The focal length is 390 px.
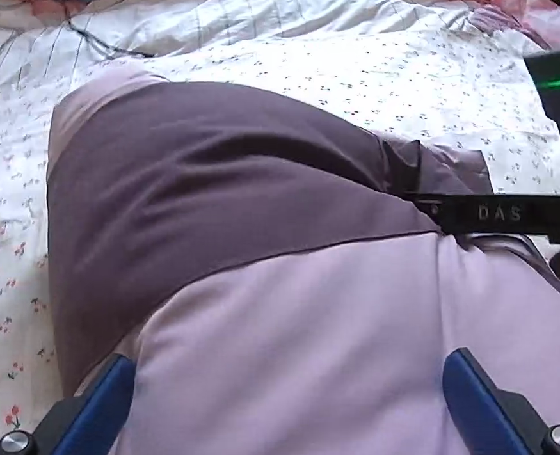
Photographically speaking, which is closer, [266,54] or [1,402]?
[1,402]

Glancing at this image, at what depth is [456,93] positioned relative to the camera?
0.512 metres

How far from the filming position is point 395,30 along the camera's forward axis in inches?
28.06

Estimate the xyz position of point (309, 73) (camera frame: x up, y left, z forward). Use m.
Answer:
(0.219, -0.041, 0.526)

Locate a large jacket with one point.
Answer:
[320,335]

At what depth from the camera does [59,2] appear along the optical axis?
0.700 meters

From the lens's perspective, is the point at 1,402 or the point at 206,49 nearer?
the point at 1,402

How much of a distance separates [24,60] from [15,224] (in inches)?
18.47

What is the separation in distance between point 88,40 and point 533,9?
1.035m

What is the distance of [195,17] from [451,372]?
752 millimetres

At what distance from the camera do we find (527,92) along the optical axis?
1.743ft

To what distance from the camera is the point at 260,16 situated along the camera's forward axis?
69.7 cm

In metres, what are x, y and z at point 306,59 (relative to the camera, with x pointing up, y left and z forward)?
(0.257, -0.040, 0.560)

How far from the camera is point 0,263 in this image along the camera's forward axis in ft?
0.876

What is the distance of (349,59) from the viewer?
562mm

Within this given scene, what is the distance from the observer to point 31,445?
0.211ft

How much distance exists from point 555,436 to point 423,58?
2.154 feet

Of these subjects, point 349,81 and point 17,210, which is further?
point 349,81
